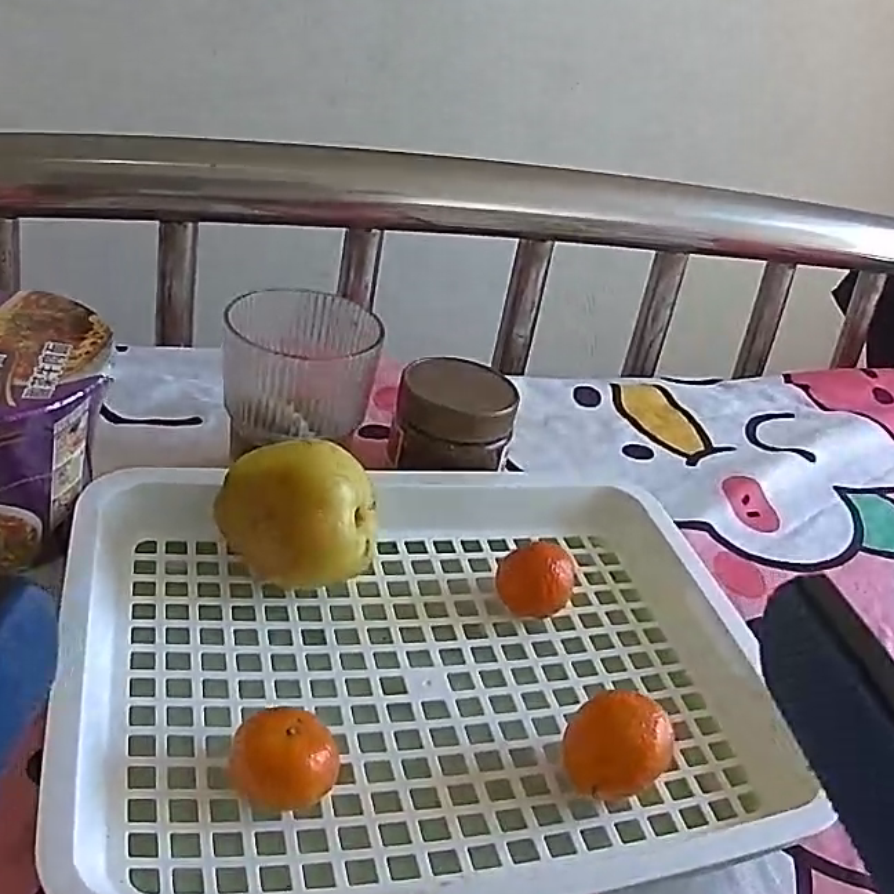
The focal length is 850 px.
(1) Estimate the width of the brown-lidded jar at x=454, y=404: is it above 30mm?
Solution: yes
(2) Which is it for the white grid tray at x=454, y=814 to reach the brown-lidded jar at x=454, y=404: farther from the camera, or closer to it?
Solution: farther
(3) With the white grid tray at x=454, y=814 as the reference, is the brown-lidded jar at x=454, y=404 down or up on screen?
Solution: up
